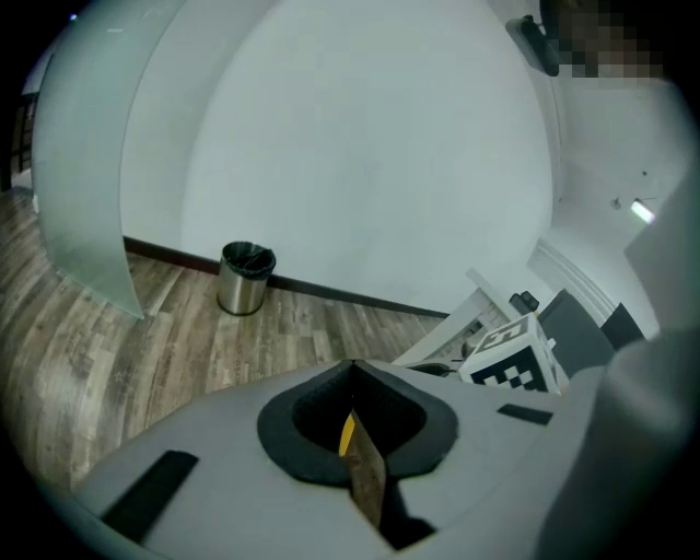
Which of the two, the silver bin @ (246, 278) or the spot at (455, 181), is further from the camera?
spot at (455, 181)
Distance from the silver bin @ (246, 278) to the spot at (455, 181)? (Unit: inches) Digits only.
53.2
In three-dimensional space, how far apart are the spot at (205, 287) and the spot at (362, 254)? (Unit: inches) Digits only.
37.9
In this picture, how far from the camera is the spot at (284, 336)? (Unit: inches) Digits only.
31.6
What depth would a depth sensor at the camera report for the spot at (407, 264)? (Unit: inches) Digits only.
50.2
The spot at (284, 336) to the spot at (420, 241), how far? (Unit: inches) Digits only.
43.2
